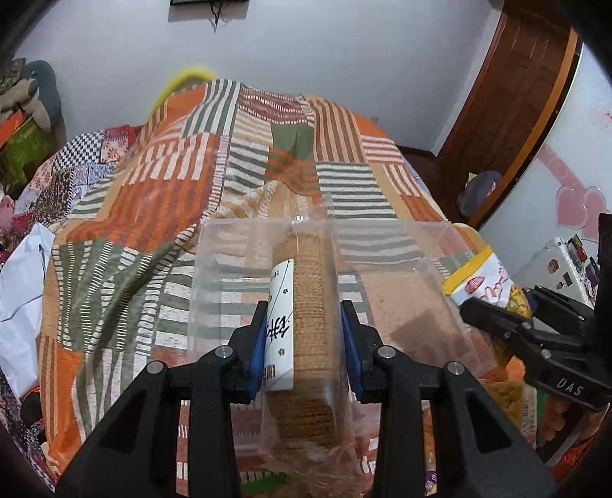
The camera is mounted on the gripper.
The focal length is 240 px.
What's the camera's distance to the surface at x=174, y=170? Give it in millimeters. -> 319 mm
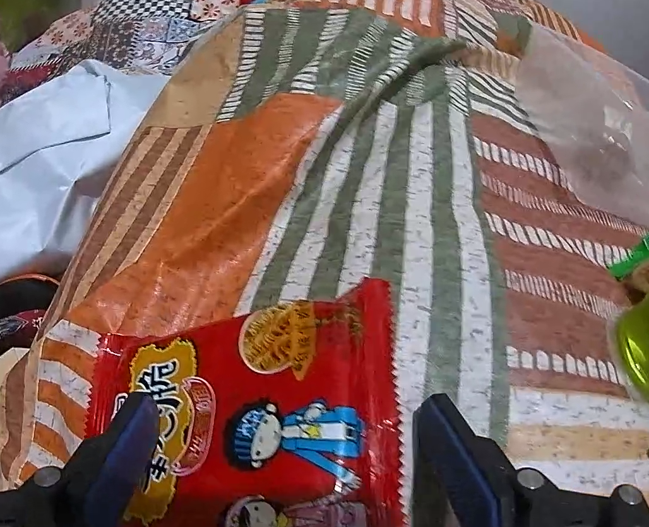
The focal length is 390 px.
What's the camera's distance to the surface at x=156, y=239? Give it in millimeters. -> 210 mm
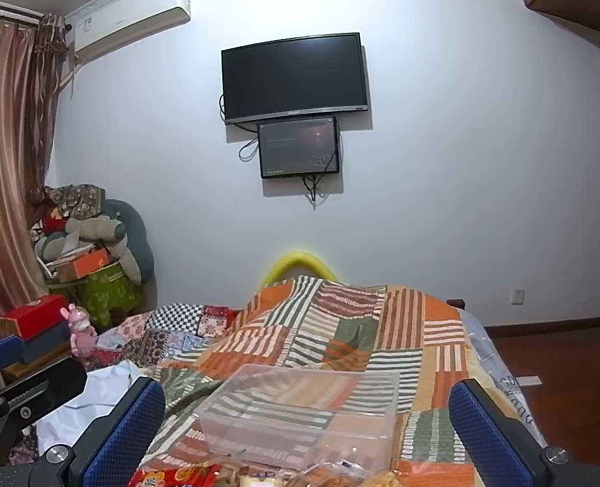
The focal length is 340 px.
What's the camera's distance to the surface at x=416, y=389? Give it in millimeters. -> 559 mm
